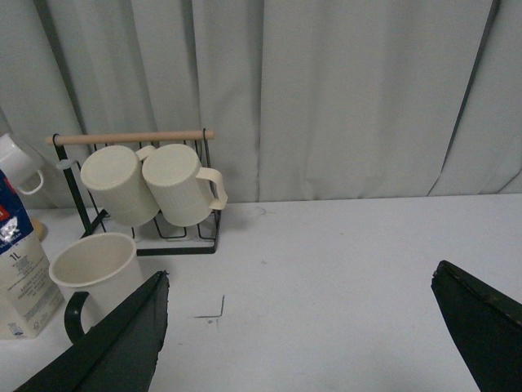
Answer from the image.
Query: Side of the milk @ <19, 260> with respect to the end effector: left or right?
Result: left
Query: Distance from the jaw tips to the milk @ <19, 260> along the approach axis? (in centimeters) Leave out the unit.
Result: 19.9
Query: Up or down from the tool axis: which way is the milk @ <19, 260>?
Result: down
